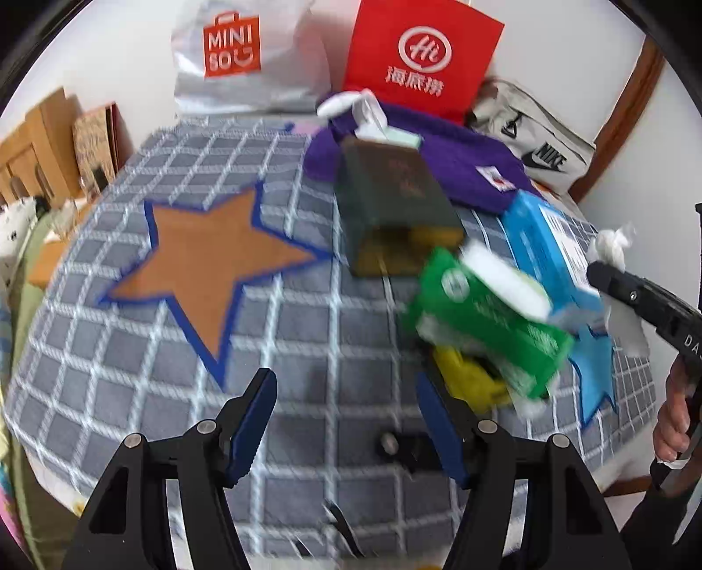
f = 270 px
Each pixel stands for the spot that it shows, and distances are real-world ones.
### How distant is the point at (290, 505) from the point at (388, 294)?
~16.3 cm

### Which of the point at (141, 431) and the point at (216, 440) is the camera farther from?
The point at (141, 431)

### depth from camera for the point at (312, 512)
~12.1 cm

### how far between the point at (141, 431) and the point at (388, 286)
~20.8 cm

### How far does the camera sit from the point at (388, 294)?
~20.7 cm

